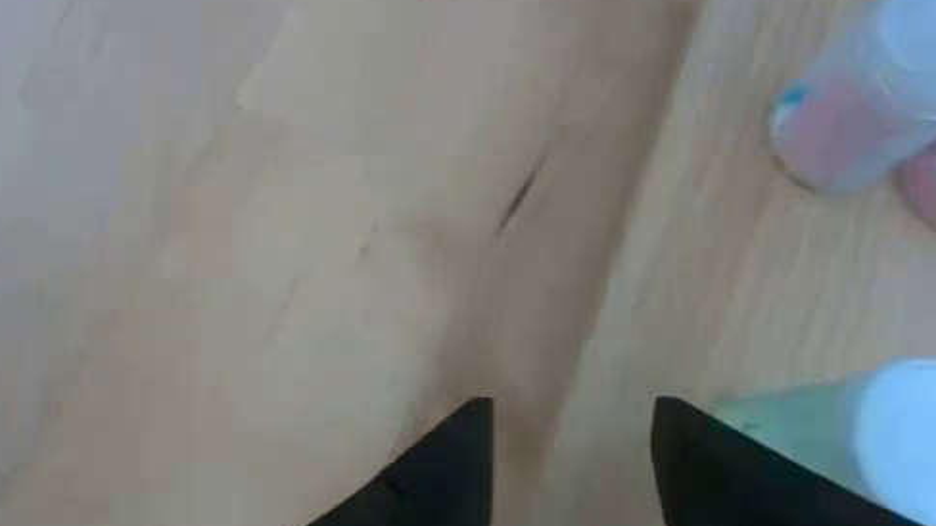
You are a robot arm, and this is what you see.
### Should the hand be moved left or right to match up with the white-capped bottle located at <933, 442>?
Pretty sure it's right.

